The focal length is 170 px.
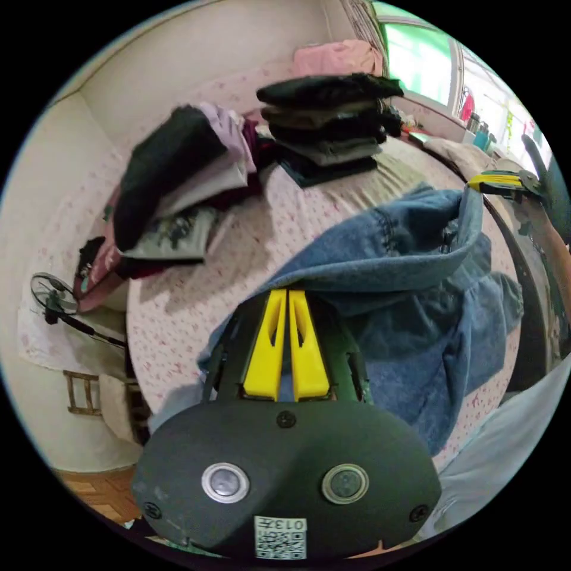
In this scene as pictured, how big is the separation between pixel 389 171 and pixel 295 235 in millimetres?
388

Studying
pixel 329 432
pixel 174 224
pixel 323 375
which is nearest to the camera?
pixel 329 432

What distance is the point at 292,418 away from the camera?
0.047m

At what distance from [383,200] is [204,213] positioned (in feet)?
1.442

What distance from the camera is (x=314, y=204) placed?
37.1cm

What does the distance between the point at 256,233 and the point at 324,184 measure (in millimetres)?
233

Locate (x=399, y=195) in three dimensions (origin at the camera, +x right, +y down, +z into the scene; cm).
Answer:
(29.6, -24.9, 34.0)

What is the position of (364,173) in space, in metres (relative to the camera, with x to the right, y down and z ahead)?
(0.225, -0.338, 0.388)

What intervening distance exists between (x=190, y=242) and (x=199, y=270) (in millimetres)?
76

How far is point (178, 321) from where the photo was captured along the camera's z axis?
32.4 centimetres

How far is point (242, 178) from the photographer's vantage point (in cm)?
27.9

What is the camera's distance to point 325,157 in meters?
0.327

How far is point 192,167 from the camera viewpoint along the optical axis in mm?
190

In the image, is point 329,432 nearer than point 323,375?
Yes

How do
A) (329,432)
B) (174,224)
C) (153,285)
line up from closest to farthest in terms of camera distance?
(329,432) → (174,224) → (153,285)

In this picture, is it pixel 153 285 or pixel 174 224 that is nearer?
pixel 174 224

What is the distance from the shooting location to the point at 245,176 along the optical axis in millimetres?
289

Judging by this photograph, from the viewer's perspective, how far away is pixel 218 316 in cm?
31.0

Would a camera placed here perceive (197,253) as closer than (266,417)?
No

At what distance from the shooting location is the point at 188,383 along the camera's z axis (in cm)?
26.8

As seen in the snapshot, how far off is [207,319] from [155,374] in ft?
0.671

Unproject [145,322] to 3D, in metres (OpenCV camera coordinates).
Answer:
(-0.380, 0.088, 0.345)

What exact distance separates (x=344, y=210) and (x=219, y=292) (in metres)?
0.331
